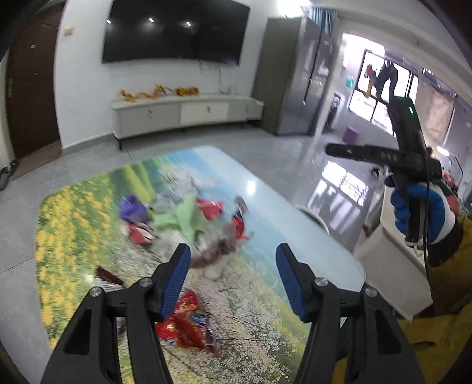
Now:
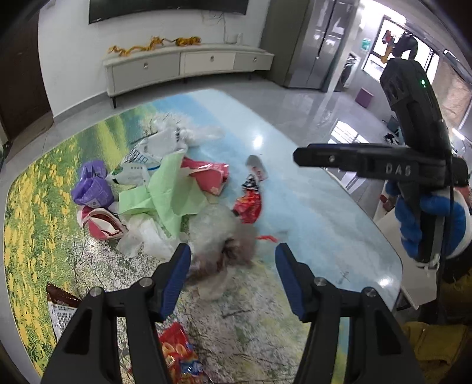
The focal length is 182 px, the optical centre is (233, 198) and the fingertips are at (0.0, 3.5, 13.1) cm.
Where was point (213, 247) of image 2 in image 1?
[214, 245]
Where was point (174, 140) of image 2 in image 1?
[190, 186]
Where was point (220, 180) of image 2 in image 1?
[217, 211]
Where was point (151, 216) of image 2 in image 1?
[176, 229]
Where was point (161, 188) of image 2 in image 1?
[183, 213]
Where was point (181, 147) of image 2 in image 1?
[194, 191]
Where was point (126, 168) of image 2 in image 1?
[159, 201]
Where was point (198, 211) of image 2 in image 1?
[204, 229]
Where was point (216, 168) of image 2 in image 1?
[215, 204]
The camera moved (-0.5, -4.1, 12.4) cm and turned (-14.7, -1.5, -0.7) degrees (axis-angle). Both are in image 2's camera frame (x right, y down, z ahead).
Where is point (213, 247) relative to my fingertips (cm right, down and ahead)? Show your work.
Match in image 1: (214, 245)
Lens distortion: small
Corrected for the turn = (214, 245) rotated by (14.7, 1.5, 0.7) degrees = (219, 197)
Parallax in y = 197 - 247 = -50 px
Pixels from centre = 197 - 198 = -1 px
Depth = (focal length * move down - pixels from centre * move ahead) / parallax = (182 * (-4.1) - (-1) * 12.4) / (-50) = (-746.2 - (-12.4)) / (-50) = -733.8 / (-50) = 14.7 cm
Right of the camera ≈ -1.7 cm
Down from the camera ≈ 4.1 cm
Offset = (right, down, depth) - fingertips = (-1.7, 4.1, 14.7) - (0.0, 3.5, 13.1) = (-1.7, 0.6, 1.6) cm
Between the fingers? maybe
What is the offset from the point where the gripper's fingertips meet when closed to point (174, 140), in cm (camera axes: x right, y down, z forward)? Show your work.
Match in image 1: (190, 186)
Lens distortion: too large to triangulate
Depth ≈ 18.2 cm
Right of the camera ≈ -6.4 cm
Down from the camera ≈ -6.3 cm
Offset = (right, down, depth) - fingertips = (-6.4, -6.3, 18.2) - (0.0, 3.5, 13.1) = (-6.4, -9.8, 5.1) cm
Between the fingers? no
